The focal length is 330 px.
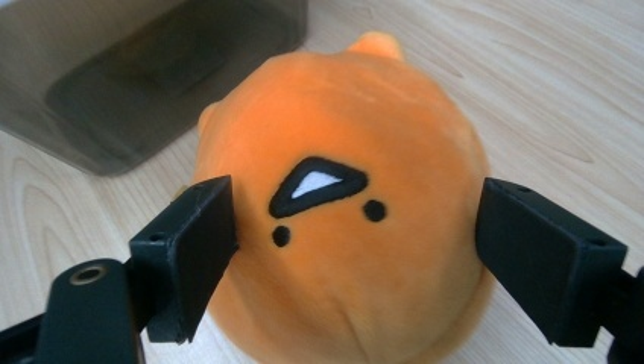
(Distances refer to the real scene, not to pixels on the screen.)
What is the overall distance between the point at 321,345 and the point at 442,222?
1.93 inches

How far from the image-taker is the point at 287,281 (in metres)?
0.093

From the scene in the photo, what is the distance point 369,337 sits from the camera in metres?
0.090

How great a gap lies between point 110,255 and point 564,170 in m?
0.279

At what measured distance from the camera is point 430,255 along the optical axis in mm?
93

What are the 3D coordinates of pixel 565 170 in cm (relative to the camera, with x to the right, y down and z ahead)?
(15.0, -0.7, 20.1)

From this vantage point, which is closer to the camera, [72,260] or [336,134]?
[336,134]

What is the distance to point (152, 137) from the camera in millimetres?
215

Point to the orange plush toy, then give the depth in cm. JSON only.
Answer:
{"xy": [342, 228], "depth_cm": 9.4}

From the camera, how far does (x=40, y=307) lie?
0.603 ft

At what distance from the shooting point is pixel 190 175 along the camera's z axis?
216mm

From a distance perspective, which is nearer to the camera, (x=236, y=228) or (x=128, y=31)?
(x=236, y=228)

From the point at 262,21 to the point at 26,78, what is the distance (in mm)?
129

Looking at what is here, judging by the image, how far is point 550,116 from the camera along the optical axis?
219 mm

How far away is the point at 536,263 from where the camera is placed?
0.075 m

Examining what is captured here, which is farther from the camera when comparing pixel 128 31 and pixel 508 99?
pixel 508 99

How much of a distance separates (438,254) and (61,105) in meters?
0.184

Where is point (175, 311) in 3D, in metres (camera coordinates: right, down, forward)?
(-0.030, 0.027, 0.068)
